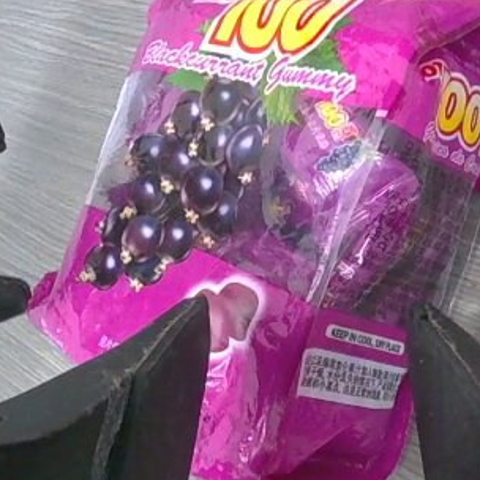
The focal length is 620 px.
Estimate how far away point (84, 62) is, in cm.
34.9
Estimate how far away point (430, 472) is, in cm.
12.1
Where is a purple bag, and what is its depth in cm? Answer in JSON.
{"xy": [292, 160], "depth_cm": 16.7}
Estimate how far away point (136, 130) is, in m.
0.206
